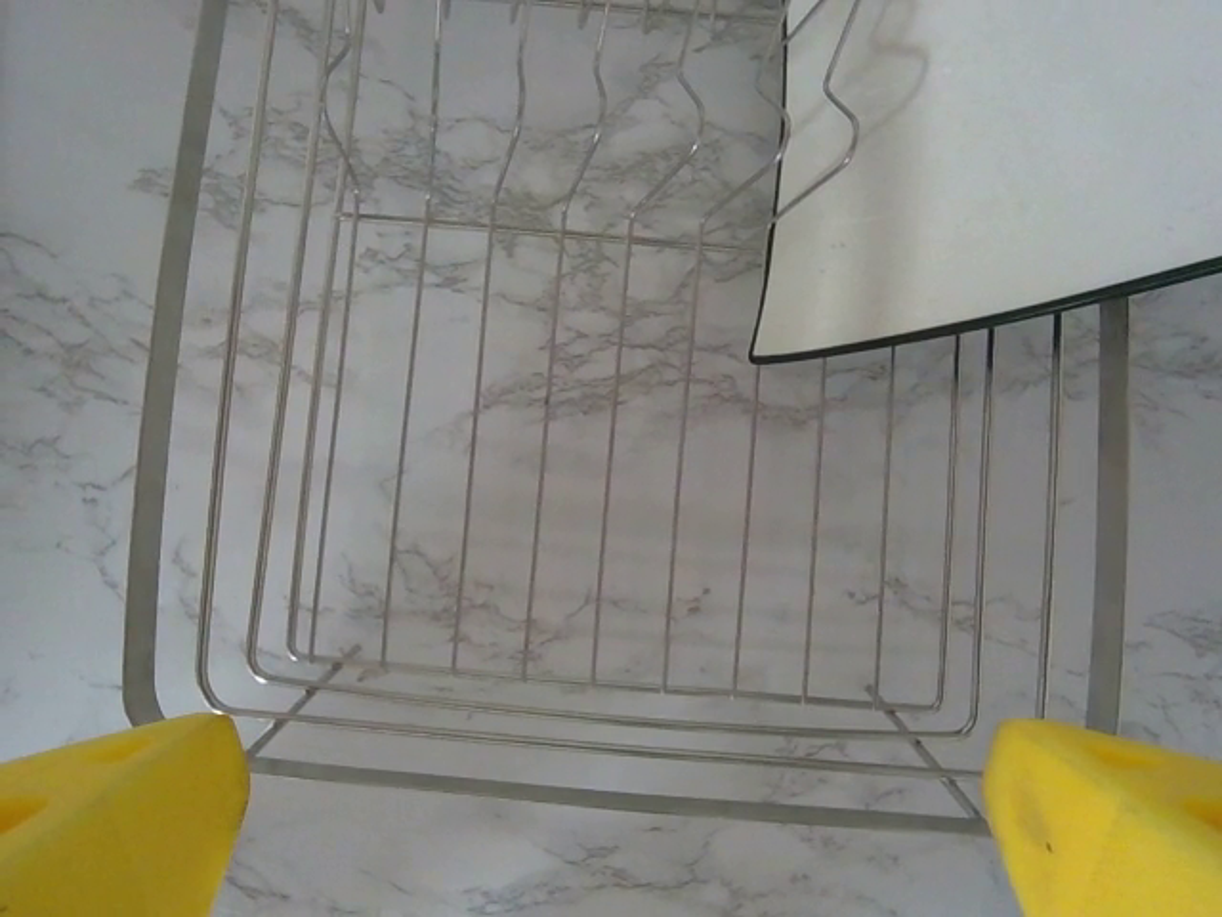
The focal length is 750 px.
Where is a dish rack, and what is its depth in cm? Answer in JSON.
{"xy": [516, 543], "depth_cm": 34.7}
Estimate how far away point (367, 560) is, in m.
0.35
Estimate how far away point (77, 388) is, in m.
0.35
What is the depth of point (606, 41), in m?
0.36
